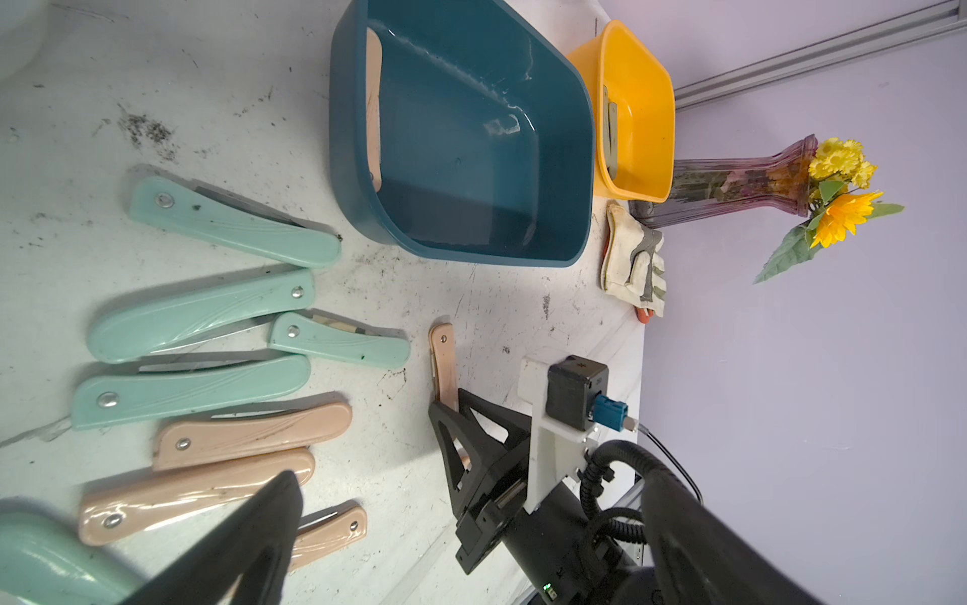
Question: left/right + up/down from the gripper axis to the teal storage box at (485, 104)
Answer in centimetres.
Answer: 0.9 cm to the right / 9.6 cm up

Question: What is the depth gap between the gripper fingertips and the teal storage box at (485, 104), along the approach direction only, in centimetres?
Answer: 29.3 cm

